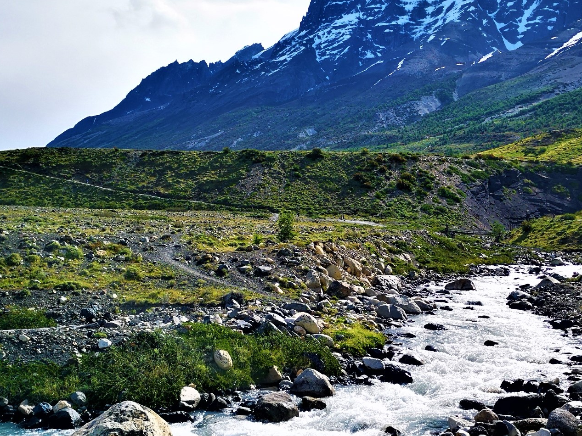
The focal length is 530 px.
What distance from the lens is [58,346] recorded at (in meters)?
19.6

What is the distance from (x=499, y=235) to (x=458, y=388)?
60050mm

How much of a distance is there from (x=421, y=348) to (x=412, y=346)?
0.49 m

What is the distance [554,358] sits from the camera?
22.1m

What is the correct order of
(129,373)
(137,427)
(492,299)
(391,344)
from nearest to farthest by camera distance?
1. (137,427)
2. (129,373)
3. (391,344)
4. (492,299)

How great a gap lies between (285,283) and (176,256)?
7472mm

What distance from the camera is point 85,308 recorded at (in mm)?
23103

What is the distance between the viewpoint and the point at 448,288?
40.2 meters

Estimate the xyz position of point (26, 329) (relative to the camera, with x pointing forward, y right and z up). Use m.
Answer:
(20.63, -9.59, -4.10)

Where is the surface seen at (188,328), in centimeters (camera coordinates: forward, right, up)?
(2177, -404, -442)

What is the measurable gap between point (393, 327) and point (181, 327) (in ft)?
38.4

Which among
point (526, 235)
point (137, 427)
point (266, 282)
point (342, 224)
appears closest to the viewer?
point (137, 427)

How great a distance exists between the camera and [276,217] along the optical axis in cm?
6775

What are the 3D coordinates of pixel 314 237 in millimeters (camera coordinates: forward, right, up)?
(43436, 2062, -1660)

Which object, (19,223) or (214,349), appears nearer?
(214,349)

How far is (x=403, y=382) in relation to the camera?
19.8m

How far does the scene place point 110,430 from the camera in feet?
42.9

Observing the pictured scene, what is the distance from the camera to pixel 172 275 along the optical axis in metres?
29.2

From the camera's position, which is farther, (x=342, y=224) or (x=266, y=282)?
(x=342, y=224)

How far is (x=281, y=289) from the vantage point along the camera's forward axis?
29.5m

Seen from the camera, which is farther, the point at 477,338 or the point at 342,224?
the point at 342,224

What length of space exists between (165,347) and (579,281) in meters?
33.7

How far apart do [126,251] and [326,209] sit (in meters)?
48.1
